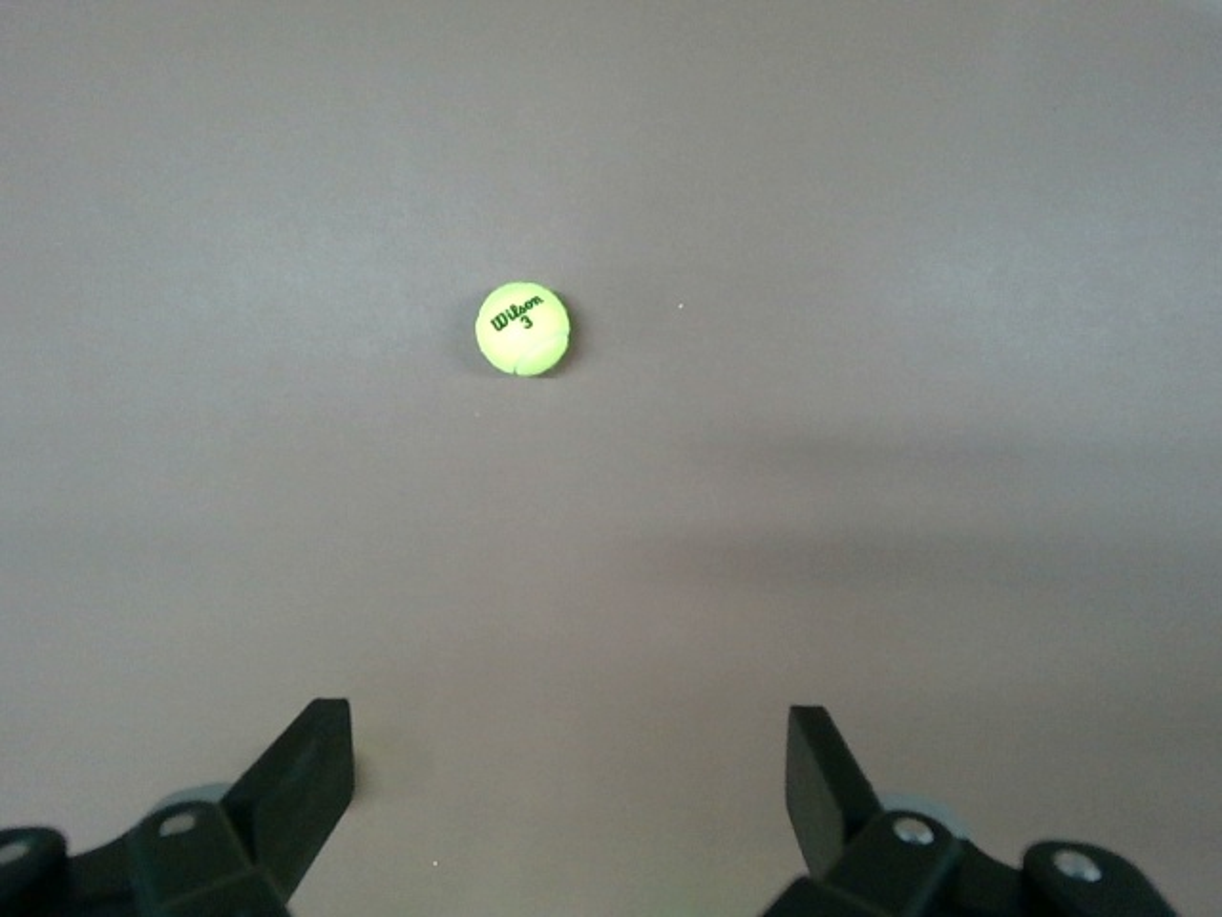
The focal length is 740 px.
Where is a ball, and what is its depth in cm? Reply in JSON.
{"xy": [524, 316], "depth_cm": 52.6}
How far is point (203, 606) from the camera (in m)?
0.625
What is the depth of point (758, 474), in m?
0.608
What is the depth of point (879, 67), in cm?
56.1
